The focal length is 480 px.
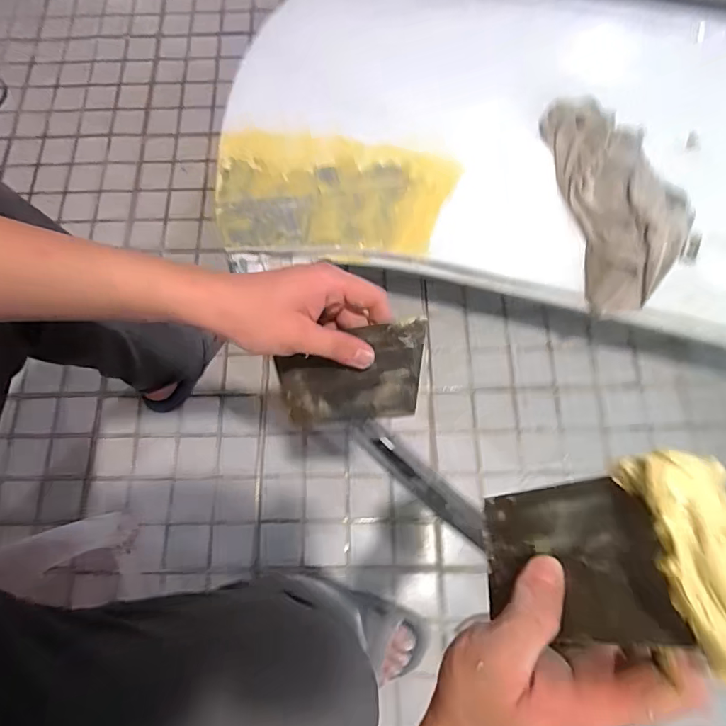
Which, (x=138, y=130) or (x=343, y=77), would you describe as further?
(x=343, y=77)

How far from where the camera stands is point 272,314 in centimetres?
34.0

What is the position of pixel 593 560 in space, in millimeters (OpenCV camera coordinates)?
(113, 97, 235)

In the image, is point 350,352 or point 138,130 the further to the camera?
point 138,130

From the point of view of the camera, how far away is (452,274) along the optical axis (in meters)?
0.820

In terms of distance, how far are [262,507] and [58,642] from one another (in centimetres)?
55.8

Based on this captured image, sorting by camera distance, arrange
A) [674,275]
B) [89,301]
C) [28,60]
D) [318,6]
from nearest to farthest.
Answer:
[89,301]
[674,275]
[318,6]
[28,60]

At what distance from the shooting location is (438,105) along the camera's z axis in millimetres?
1382

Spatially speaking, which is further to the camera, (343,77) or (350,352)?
(343,77)

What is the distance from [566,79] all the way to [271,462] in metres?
1.252

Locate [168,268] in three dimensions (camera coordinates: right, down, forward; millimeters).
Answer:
(-135, -65, 332)

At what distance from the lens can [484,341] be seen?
0.985m

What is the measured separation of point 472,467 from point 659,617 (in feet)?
2.266

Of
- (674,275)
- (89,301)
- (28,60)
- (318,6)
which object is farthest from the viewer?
(28,60)

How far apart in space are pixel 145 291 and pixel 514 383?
75.8 centimetres

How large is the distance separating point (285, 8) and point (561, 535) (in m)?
1.297

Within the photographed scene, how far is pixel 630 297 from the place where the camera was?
0.760 meters

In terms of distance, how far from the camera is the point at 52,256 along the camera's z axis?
1.032ft

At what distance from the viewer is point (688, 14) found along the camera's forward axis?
1172mm

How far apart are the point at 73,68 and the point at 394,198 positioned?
101.5 cm

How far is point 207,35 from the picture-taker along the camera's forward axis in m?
1.264

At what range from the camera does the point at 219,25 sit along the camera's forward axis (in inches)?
49.80

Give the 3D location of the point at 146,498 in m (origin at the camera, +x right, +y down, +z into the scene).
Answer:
(-0.396, 0.248, 0.872)
